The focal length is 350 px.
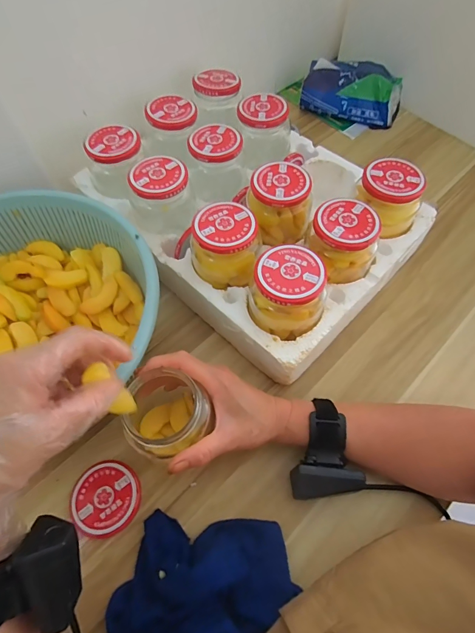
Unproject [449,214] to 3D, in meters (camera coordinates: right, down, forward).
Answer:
(0.333, -0.161, 0.556)

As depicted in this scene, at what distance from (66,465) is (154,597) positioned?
16.5cm

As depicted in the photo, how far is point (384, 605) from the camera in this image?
0.230 meters

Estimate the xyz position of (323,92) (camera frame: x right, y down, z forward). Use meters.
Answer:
(0.159, -0.415, 0.657)

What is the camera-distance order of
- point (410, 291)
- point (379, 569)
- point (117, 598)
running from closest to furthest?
1. point (379, 569)
2. point (117, 598)
3. point (410, 291)

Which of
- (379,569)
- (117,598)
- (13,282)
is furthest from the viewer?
(13,282)

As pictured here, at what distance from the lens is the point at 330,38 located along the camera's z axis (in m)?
0.696

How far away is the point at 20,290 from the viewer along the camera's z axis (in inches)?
17.46

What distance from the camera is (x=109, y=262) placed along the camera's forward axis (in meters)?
0.443

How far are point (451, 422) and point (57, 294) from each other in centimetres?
46.4

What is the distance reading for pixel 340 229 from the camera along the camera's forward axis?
0.378m

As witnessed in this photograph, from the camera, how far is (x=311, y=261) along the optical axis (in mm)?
358

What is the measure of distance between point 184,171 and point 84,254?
16.2 centimetres

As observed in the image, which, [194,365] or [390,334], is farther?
[390,334]

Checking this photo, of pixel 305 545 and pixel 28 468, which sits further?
pixel 305 545

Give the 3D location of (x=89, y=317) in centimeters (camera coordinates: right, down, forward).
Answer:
(-18.6, 0.1, 44.6)

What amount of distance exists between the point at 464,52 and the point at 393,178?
38.8 centimetres

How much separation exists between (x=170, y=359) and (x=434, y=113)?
72.9cm

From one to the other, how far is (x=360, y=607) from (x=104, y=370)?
24.4cm

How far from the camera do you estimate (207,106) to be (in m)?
0.540

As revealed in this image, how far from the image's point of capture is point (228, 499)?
0.374m

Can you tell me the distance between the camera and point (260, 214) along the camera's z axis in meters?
0.441
